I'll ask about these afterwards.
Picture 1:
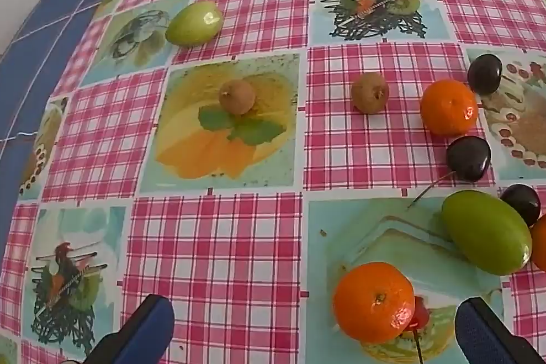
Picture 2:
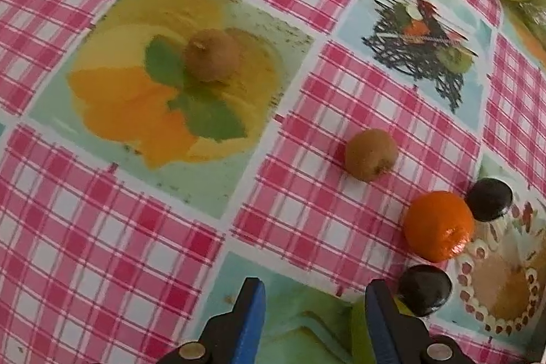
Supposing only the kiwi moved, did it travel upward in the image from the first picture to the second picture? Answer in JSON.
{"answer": "no"}
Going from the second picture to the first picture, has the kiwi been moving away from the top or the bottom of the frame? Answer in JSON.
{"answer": "the bottom"}
